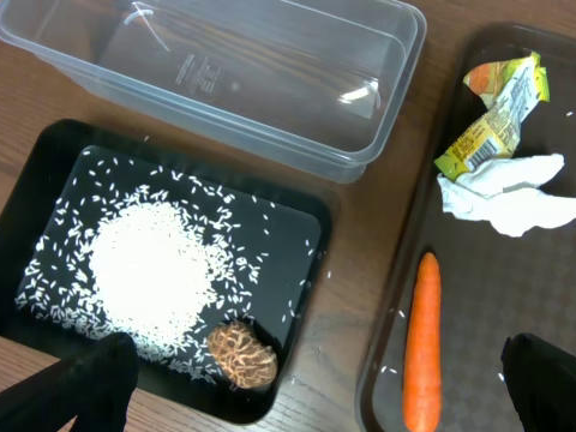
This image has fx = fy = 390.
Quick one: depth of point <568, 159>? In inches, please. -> About 13.4 inches.
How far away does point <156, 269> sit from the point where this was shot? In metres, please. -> About 0.365 metres.
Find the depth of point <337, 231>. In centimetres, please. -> About 35.4 centimetres.
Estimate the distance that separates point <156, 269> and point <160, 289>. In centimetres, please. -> About 1.9 centimetres.
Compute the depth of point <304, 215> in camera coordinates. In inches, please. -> About 14.1 inches.
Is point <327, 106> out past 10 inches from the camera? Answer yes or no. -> Yes.
